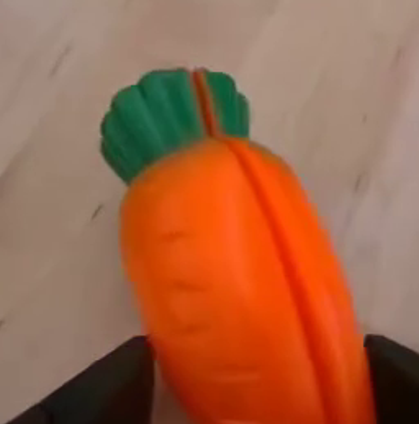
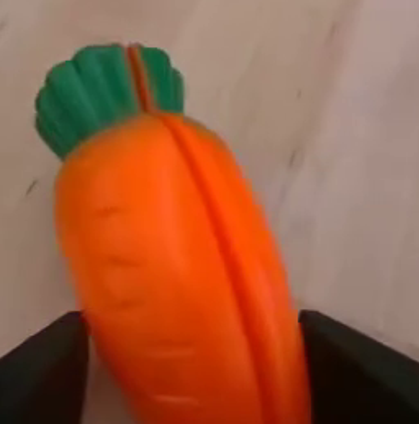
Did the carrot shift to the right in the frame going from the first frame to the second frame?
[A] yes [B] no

B

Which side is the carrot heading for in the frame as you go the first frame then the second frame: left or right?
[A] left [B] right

A

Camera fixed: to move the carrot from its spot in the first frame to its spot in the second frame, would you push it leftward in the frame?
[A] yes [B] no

A

